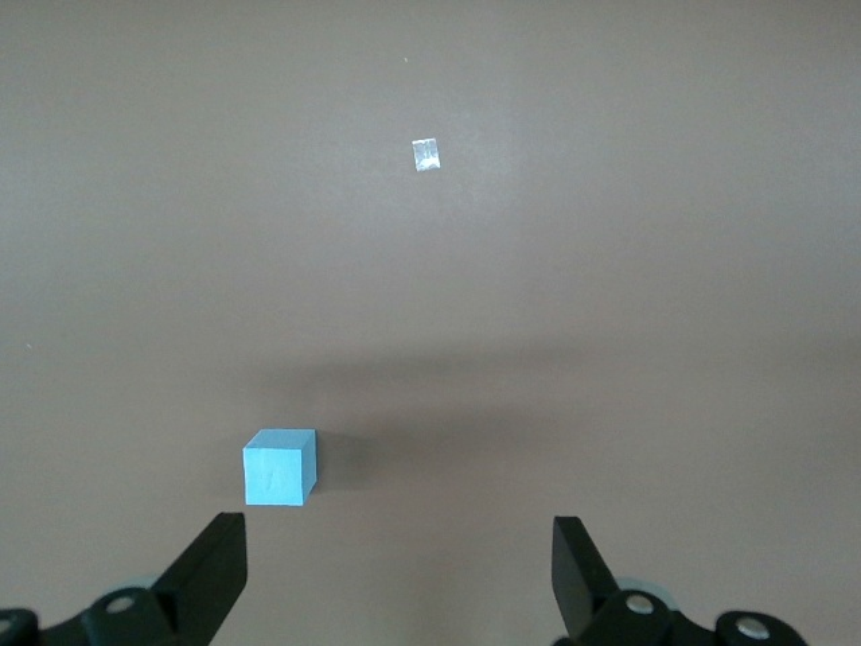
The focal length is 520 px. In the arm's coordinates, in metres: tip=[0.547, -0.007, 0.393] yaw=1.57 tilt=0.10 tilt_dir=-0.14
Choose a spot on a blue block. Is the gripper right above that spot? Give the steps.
Blue block: pixel (279, 458)
Where the gripper would land: (430, 317)
Error right in the picture ≈ -0.153 m
Error up in the picture ≈ -0.128 m
Picture right, in the arm's axes = (cos(yaw), sin(yaw)) = (cos(1.57), sin(1.57)) = (0.001, 1.000)
Picture up, in the arm's axes = (-sin(yaw), cos(yaw)) = (-1.000, 0.001)
Move = error right · picture right + error up · picture up = -0.153 · (0.001, 1.000) + (-0.128) · (-1.000, 0.001) = (0.128, -0.153) m
New position = tip + move = (0.547, -0.007) + (0.128, -0.153) = (0.675, -0.160) m
Length of the move = √(0.128² + (-0.153)²) = 0.199 m
Lined up (within 0.02 m)? 0.199 ≥ 0.02, so no
